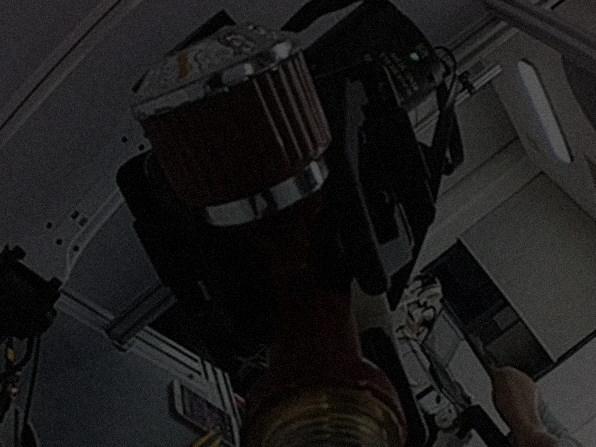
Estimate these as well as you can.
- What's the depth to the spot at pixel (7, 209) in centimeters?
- 67.4cm
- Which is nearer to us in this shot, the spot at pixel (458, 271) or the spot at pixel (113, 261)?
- The spot at pixel (113, 261)
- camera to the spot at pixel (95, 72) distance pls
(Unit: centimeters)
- 61.6cm
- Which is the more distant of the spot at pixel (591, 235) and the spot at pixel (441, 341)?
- The spot at pixel (591, 235)
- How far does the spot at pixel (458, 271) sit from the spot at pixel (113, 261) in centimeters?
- 511.0cm
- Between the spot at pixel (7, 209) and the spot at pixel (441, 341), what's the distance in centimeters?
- 231.9cm
